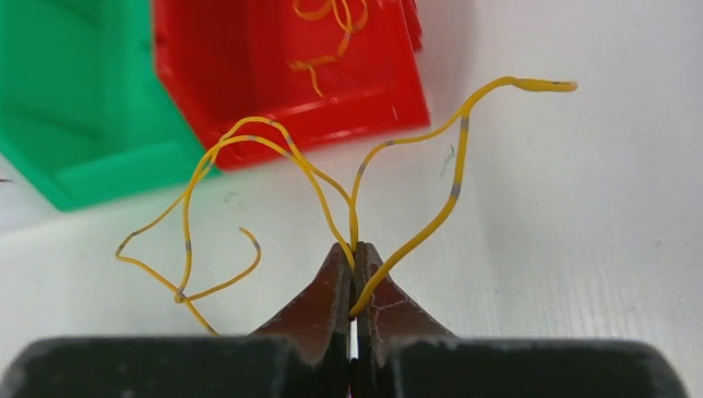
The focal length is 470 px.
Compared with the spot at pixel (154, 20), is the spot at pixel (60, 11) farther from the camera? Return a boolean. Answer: True
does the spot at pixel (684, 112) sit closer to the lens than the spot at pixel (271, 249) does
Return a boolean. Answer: True
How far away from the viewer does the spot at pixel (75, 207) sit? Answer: 11.8 inches.
